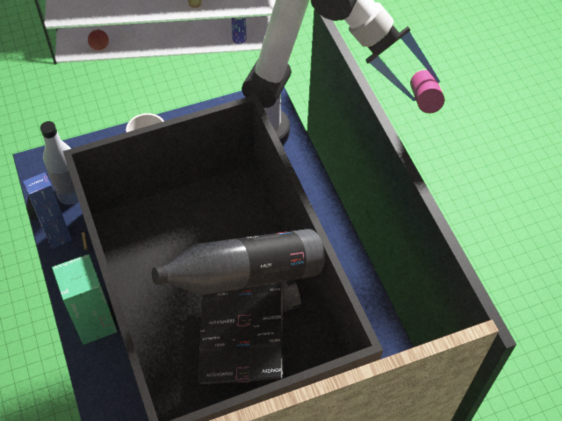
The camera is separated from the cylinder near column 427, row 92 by 1.58m.
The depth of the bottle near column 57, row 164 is 1.72m.
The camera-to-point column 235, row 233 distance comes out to 1.80m.
